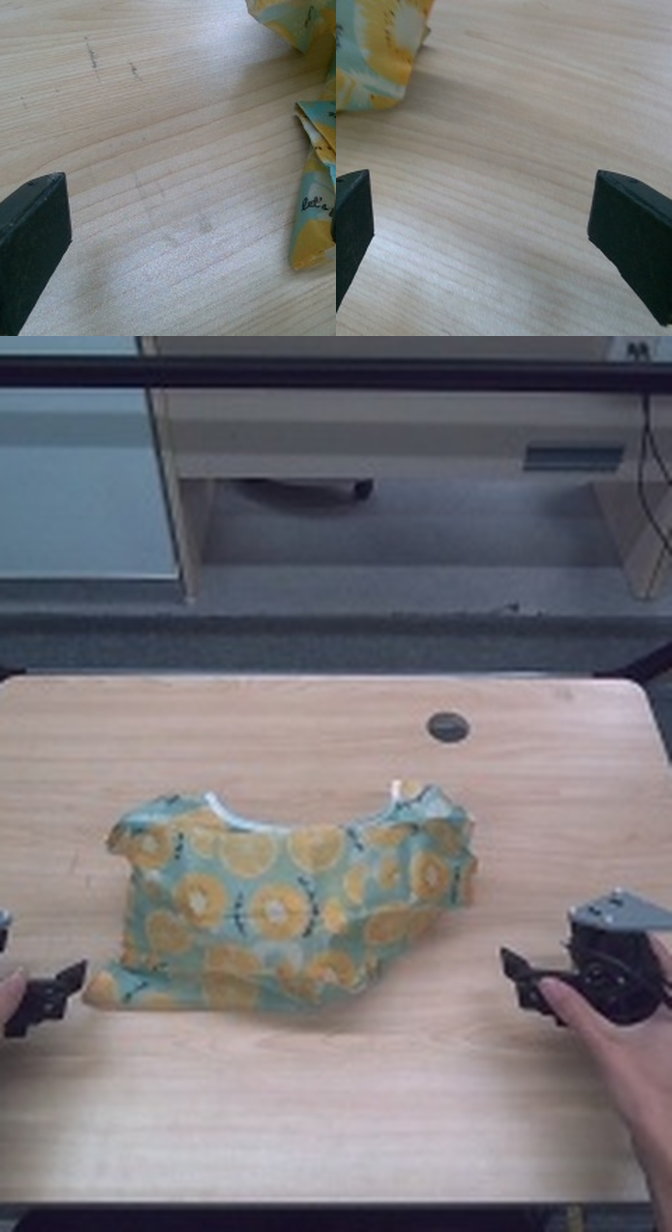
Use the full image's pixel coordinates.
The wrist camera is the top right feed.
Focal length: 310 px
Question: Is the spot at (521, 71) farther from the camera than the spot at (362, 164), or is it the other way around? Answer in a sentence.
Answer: My answer is the spot at (521, 71).

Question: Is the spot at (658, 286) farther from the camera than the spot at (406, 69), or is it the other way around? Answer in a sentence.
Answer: My answer is the spot at (406, 69).

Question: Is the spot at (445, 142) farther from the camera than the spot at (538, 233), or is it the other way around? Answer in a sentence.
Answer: My answer is the spot at (445, 142).

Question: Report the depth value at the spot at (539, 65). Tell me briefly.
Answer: Around 21.4 centimeters.

